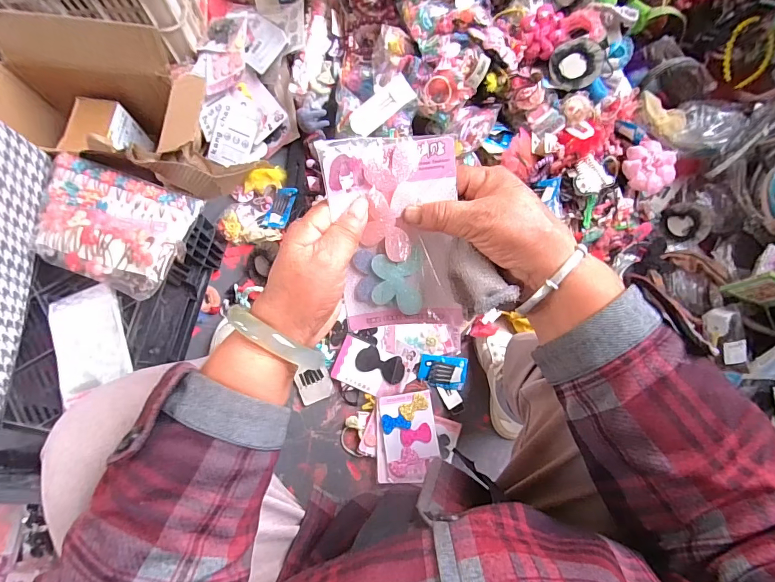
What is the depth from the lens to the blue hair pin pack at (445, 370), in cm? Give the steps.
Edges: (417, 372), (467, 372)
Real span parallel to the image plane ≈ 9.4 cm
Span in the image = 467 − 417 = 50 px
Focal length ≈ 400 px
Distance from the camera = focal length × real span ÷ span in the image = 400 × 9.4 ÷ 50 = 75.2 cm
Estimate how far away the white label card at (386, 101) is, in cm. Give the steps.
Edges: (351, 130), (410, 84)
Real span parallel to the image plane ≈ 14.2 cm
Span in the image = √((410 − 351)² + (130 − 84)²) = 75 px
Distance from the camera = focal length × real span ÷ span in the image = 400 × 14.2 ÷ 75 = 75.7 cm
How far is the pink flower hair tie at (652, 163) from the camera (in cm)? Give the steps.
Edges: (646, 137), (646, 196)
Real span parallel to the image plane ≈ 11.5 cm
Span in the image = 196 − 137 = 59 px
Distance from the camera = focal length × real span ÷ span in the image = 400 × 11.5 ÷ 59 = 78.0 cm
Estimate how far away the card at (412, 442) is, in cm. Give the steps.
Edges: (408, 393), (408, 483)
Real span parallel to the image plane ≈ 16.2 cm
Span in the image = 483 − 393 = 90 px
Distance from the camera = focal length × real span ÷ span in the image = 400 × 16.2 ÷ 90 = 72.0 cm
